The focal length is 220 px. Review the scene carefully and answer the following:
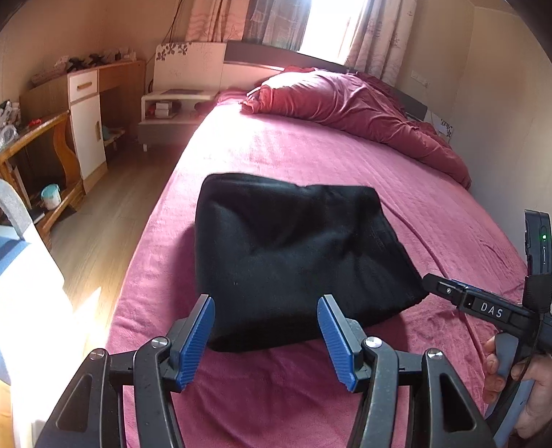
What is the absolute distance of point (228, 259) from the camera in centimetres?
21.0

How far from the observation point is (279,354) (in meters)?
0.203

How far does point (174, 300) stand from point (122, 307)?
0.067 meters

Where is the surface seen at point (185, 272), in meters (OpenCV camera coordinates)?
(-0.115, 0.061, 0.264)

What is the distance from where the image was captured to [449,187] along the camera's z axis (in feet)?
3.060

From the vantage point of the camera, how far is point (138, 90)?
138.8 centimetres

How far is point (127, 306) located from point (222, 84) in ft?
5.653

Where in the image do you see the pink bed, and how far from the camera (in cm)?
(307, 151), 66.0 cm

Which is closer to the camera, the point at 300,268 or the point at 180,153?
the point at 300,268

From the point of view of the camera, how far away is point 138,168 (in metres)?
1.269

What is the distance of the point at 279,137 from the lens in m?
0.709

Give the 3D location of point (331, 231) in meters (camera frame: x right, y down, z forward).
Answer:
(0.068, 0.009, 0.268)

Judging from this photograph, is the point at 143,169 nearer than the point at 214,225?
No

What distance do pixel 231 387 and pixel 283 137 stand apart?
71.8cm

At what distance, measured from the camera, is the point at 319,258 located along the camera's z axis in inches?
9.34

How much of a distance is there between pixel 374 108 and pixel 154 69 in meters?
1.613

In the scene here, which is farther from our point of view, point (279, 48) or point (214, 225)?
point (279, 48)

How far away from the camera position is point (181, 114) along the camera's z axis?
1445 mm

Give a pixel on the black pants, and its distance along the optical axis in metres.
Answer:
(292, 261), 0.227 metres
